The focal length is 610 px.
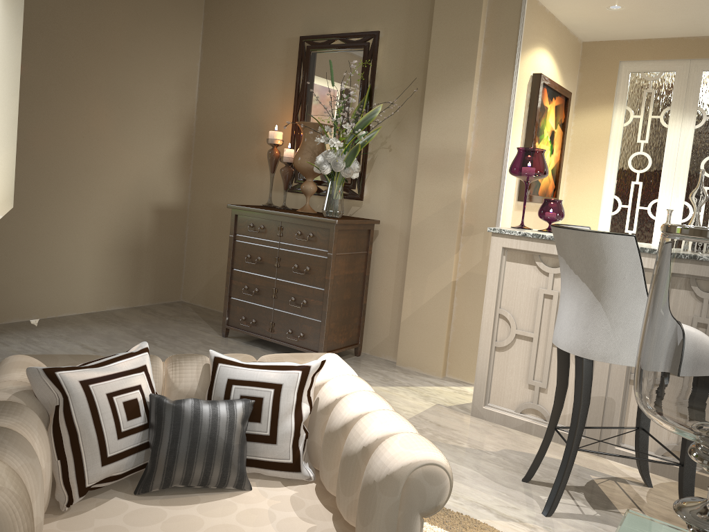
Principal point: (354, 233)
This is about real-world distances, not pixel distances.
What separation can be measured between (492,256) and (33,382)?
201 centimetres

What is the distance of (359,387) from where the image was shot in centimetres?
141

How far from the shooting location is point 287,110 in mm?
4010

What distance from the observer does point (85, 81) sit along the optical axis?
3781 millimetres

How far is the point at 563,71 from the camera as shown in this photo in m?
3.76

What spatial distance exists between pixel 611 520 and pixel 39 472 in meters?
1.77

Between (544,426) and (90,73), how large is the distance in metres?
3.27

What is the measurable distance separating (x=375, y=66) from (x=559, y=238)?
1.93 m

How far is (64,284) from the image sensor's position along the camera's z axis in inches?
151

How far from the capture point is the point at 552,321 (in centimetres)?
263

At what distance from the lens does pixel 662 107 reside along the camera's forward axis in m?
3.75

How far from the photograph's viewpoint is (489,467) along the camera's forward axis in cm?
230

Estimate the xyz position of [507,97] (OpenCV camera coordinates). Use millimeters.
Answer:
(792, -701, 3166)

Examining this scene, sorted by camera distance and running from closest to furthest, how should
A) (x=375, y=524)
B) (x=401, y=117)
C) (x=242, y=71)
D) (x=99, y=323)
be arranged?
(x=375, y=524)
(x=401, y=117)
(x=99, y=323)
(x=242, y=71)

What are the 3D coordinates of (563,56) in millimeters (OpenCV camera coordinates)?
(1263, -1068, 3710)

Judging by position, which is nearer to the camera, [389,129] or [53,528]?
[53,528]

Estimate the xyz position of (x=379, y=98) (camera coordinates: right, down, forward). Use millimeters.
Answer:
(149, -790, 3606)

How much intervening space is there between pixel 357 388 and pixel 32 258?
296cm

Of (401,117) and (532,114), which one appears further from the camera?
(401,117)

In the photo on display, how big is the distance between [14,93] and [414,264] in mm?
2477

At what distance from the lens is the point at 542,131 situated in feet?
11.3

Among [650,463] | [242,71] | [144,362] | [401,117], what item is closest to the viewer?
[144,362]

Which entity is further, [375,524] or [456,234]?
[456,234]
